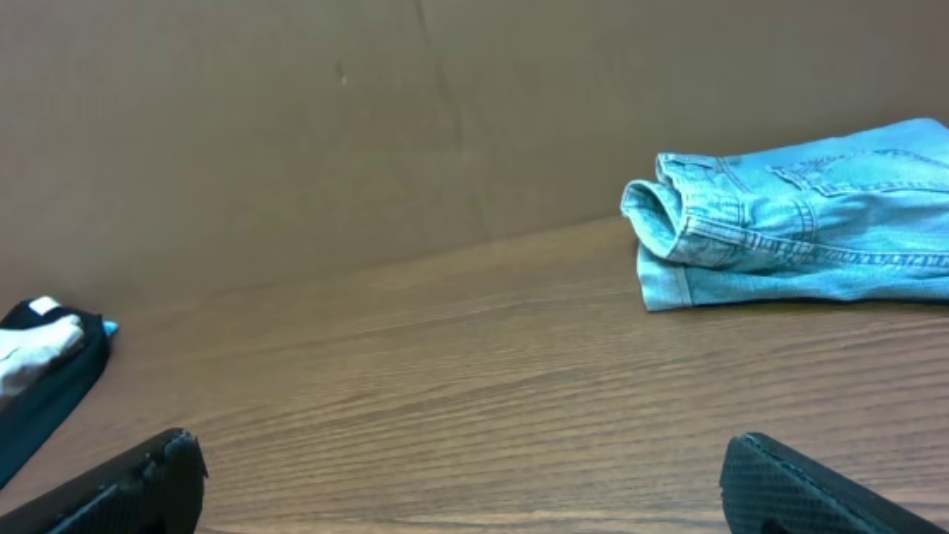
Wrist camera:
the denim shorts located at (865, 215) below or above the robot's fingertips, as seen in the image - above
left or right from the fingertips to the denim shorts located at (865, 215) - right
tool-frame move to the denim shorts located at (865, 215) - 0.279 m to the right, 0.062 m down and 0.291 m forward
